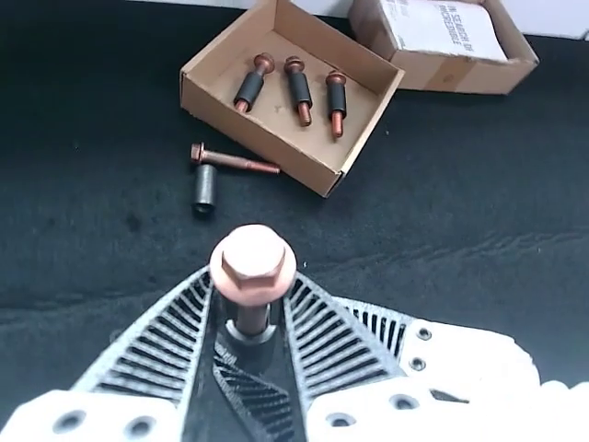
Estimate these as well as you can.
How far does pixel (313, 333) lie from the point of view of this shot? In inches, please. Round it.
Roughly 4 inches

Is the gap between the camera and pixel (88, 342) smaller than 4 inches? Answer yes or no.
No

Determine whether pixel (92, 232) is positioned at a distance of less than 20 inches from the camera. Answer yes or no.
Yes

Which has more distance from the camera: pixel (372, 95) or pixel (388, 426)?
Pixel (372, 95)

